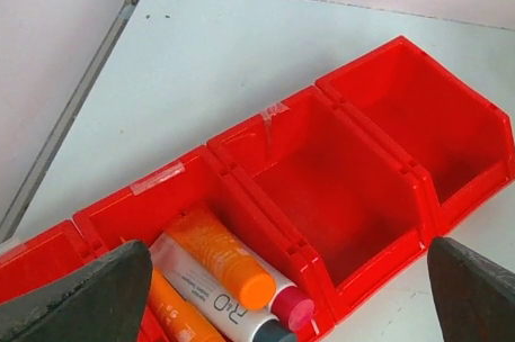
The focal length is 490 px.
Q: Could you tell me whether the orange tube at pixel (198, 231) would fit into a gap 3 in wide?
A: yes
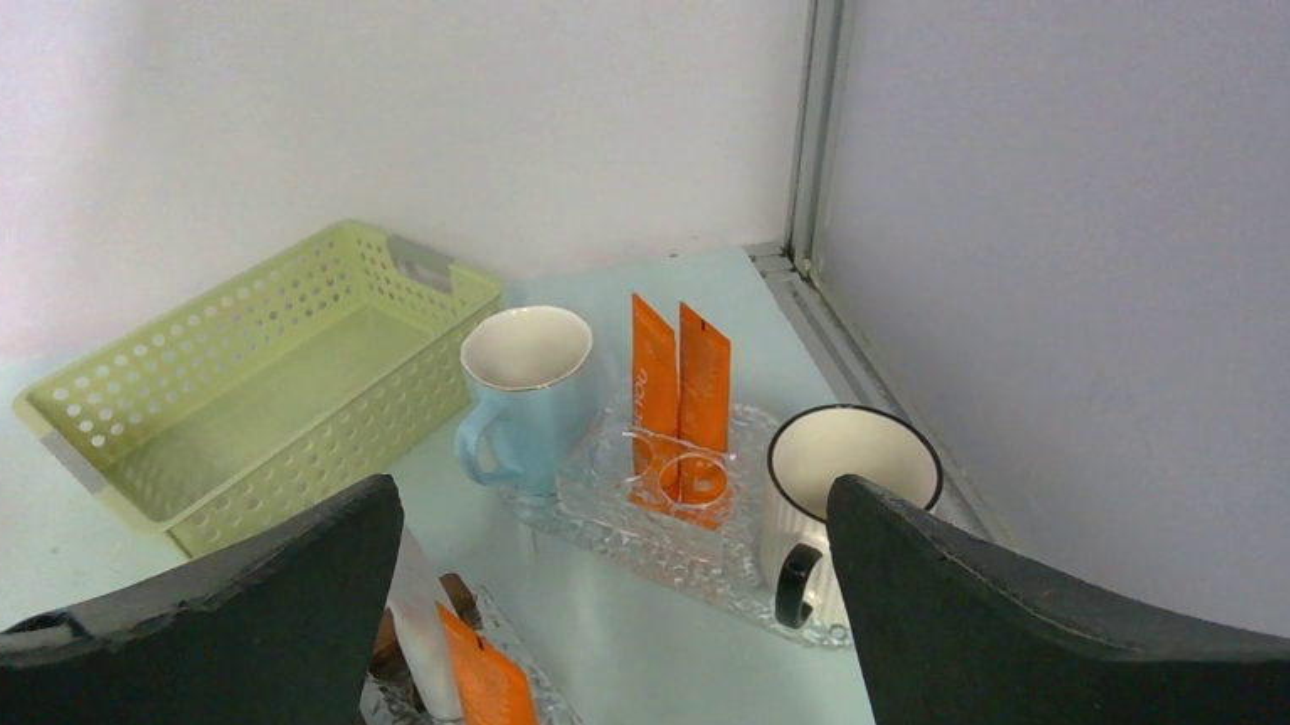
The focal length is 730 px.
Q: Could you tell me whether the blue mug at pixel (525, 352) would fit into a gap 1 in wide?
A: no
